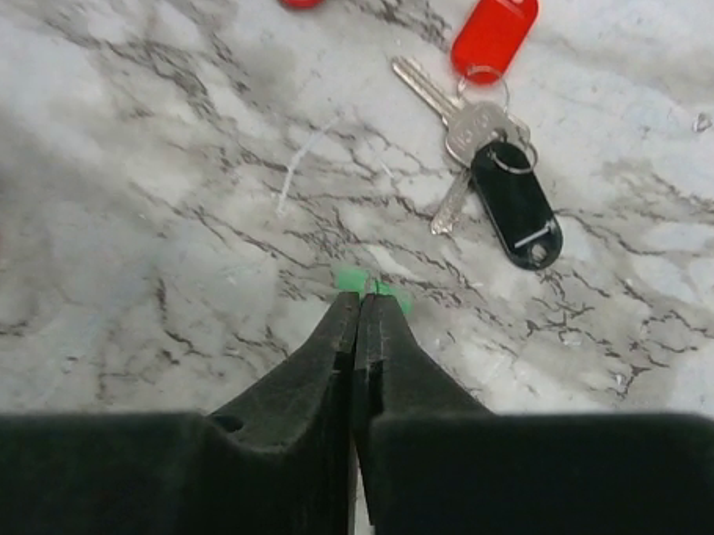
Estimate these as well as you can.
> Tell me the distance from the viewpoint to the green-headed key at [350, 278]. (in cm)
That's 21.6 cm.
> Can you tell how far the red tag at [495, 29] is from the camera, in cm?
The red tag at [495, 29] sits about 22.3 cm away.
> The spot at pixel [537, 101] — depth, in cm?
I'd estimate 22.6 cm.
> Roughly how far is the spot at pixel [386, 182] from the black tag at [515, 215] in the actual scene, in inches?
~1.9 in
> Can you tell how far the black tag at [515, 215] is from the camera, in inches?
Its depth is about 8.5 in.
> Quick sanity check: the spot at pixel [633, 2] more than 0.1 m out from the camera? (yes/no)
yes
